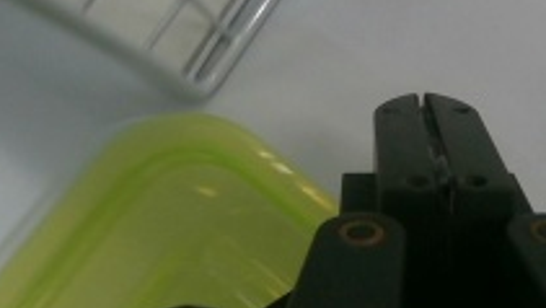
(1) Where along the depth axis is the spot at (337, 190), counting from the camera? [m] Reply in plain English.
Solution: Seen from the camera, the spot at (337, 190) lies at a depth of 0.153 meters.
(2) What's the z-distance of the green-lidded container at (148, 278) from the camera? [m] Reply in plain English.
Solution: The range from the camera to the green-lidded container at (148, 278) is 0.165 meters.
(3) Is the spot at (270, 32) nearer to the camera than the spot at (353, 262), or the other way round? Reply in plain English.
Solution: Of the spot at (353, 262) and the spot at (270, 32), the one in front from the camera's view is the spot at (353, 262).
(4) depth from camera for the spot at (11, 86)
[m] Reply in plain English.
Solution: From the viewpoint of this photo, the spot at (11, 86) is 0.182 meters away.
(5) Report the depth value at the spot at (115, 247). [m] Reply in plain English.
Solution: The depth of the spot at (115, 247) is 0.168 meters.
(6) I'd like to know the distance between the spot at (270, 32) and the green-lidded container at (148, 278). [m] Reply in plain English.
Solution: From the spot at (270, 32) to the green-lidded container at (148, 278) it is 0.076 meters.
